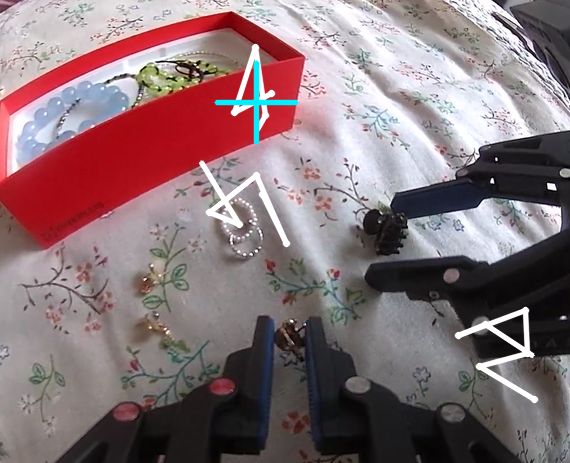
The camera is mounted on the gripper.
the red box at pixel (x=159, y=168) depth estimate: 15.9 cm
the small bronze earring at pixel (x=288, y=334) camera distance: 12.7 cm
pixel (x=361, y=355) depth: 12.9 cm
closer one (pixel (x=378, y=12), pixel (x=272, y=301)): pixel (x=272, y=301)
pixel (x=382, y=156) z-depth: 19.7 cm
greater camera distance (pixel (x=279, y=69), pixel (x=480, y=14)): pixel (x=480, y=14)
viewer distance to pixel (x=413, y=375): 12.6 cm
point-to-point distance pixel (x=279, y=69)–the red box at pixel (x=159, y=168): 8.6 cm
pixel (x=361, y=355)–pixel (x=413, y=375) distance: 2.8 cm
